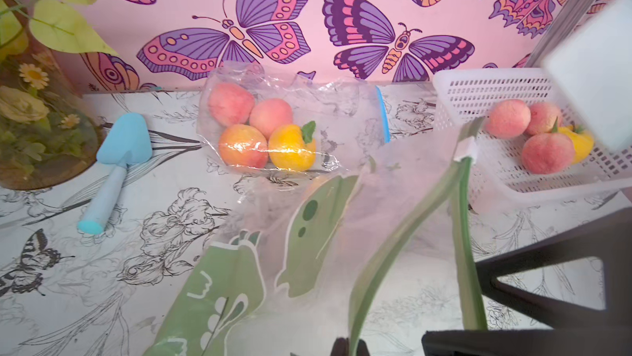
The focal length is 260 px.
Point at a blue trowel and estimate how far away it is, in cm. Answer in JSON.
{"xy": [126, 145], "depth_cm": 39.9}
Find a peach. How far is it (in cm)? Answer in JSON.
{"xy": [242, 145], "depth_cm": 37.2}
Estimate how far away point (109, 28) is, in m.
0.428
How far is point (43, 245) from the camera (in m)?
0.328
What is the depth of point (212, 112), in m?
0.392
